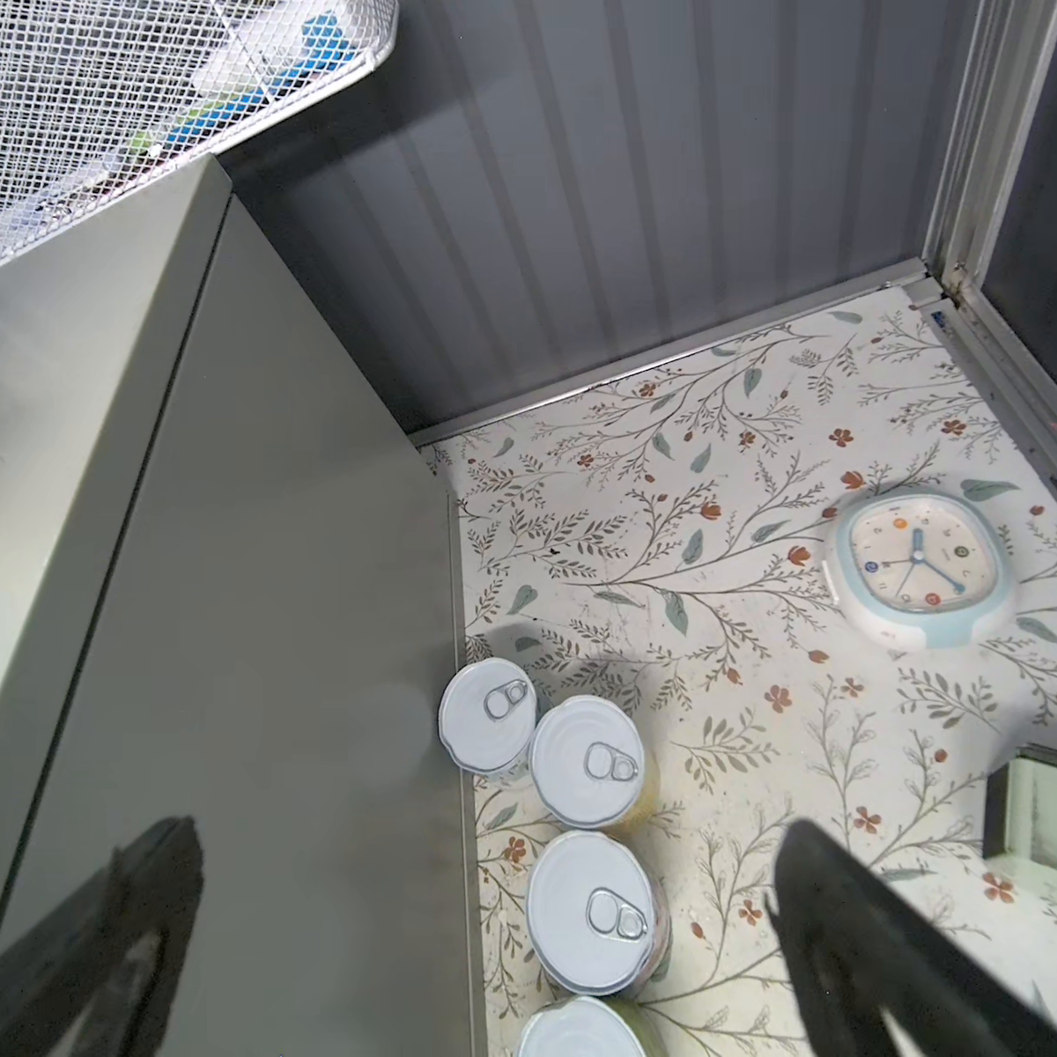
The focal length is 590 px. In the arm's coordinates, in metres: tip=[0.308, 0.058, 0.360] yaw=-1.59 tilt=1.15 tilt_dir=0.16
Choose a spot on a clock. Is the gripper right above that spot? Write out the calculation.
Clock: at (919, 578)
Spot straight below the gripper: (697, 953)
Offset right in the picture: about 0.185 m
Offset up in the picture: about 0.184 m
Picture right, in the arm's axes = (cos(yaw), sin(yaw)) = (cos(-1.59), sin(-1.59)) = (-0.019, -1.000)
Picture up, in the arm's axes = (-sin(yaw), cos(yaw)) = (1.000, -0.019)
Move = offset right * picture right + offset up * picture up = 0.185 * (-0.019, -1.000) + 0.184 * (1.000, -0.019) = (0.180, -0.188) m
Goal = tip + move = (0.308, 0.058) + (0.180, -0.188) = (0.488, -0.130) m
Length of the move = sqrt(0.180^2 + (-0.188)^2) = 0.260 m
Lined up (within 0.02 m)? 0.260 >= 0.02, so no
